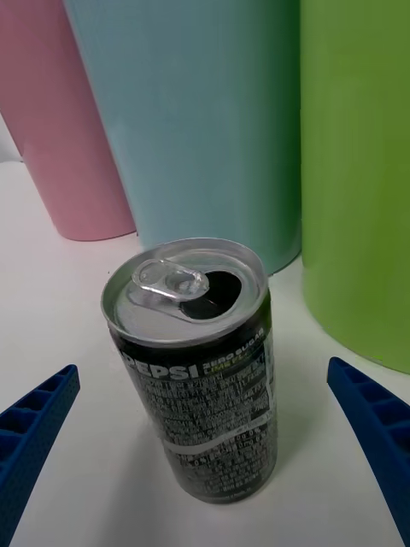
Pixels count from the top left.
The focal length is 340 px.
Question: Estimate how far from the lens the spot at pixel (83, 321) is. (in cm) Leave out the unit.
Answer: 26.5

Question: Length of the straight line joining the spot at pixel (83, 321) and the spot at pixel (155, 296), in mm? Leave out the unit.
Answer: 183

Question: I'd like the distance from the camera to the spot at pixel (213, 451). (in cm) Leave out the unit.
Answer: 11.6

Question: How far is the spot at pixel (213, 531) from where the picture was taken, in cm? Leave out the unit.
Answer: 13.7

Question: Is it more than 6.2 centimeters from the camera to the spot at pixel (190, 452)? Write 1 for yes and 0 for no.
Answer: 1

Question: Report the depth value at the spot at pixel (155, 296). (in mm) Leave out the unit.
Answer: 102

